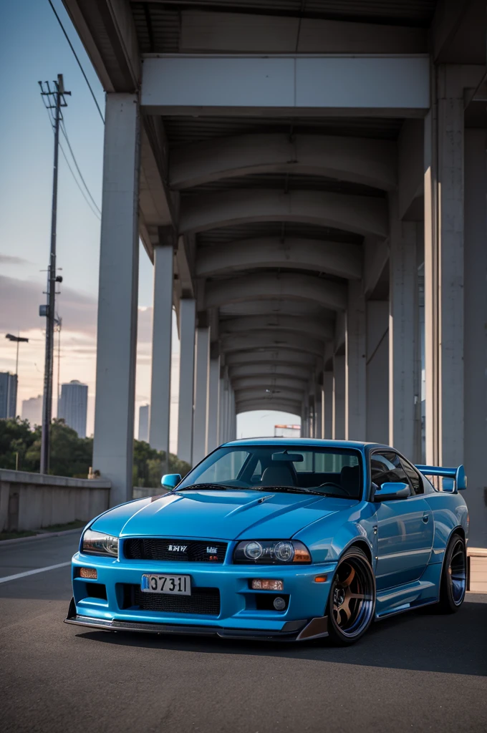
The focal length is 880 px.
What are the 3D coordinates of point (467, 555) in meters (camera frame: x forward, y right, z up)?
(7.94, 2.02, -1.71)

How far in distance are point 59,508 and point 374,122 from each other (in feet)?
44.7

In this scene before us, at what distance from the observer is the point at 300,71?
20156 mm

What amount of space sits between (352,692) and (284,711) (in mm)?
530

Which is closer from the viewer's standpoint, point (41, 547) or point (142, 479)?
point (41, 547)

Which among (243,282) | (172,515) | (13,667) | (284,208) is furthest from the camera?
(243,282)

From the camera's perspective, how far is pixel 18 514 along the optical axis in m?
15.0

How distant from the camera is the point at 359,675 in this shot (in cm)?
463

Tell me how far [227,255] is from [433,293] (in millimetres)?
17814

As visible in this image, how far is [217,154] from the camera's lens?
81.6ft

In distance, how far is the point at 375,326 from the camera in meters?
36.5

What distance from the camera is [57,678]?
4.33 meters

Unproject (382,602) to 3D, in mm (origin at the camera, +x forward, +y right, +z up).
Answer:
(5996, 949, -1607)

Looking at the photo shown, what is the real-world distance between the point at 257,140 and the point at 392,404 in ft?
27.5

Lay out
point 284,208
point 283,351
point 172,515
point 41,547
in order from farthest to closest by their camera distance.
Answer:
point 283,351 > point 284,208 > point 41,547 > point 172,515

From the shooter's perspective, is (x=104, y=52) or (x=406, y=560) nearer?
(x=406, y=560)

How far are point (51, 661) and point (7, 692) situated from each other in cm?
68

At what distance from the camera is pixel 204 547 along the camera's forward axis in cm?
515

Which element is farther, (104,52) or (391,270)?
(391,270)

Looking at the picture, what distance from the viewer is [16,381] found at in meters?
58.2

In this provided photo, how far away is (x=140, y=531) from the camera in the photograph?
5.32 metres

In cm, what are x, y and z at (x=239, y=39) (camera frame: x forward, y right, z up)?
(2006, -9, 747)

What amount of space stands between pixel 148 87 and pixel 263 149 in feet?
15.5
